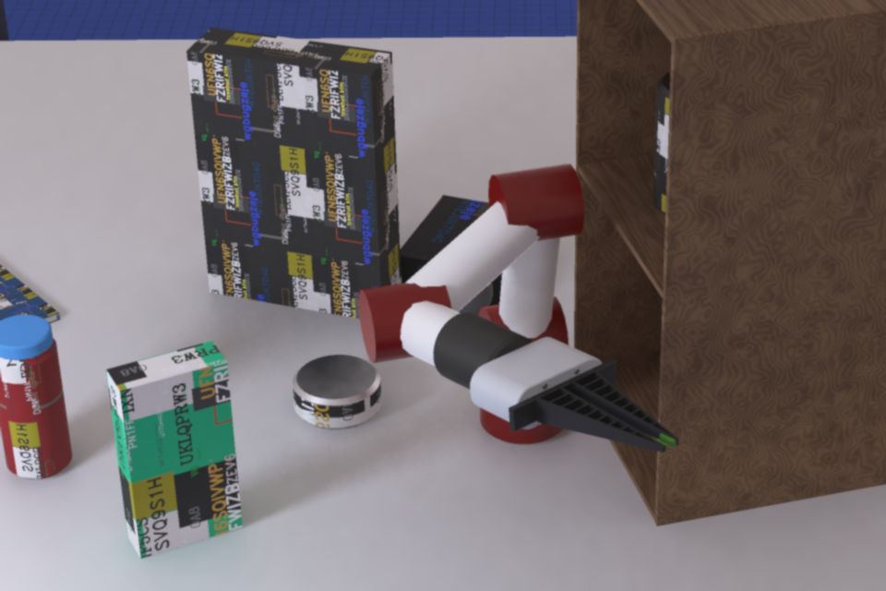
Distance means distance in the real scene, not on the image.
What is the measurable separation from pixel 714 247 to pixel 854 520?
12.31 inches

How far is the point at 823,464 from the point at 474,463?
1.054 feet

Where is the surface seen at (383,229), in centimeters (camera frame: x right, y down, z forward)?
(-6.0, -6.7, 215.9)

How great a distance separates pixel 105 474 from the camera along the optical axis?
199.3cm

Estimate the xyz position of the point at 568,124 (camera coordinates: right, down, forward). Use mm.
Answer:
(152, -206, 2571)

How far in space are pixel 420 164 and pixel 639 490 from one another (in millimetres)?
671

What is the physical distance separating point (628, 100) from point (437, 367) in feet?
1.152

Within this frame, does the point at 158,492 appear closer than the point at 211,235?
Yes

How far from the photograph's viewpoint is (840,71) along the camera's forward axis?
1.709m

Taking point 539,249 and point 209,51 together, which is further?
point 209,51

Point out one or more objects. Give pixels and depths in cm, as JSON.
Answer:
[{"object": "box", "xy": [295, 169], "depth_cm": 214.1}, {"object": "jar", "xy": [32, 399], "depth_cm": 193.5}]

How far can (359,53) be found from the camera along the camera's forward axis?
6.880ft

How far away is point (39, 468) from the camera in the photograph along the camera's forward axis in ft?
6.480

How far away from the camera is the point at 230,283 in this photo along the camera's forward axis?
7.366ft

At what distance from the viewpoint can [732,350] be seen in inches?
71.88

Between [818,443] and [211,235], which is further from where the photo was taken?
[211,235]

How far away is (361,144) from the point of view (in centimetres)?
209.8

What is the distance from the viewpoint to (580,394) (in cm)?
167.9
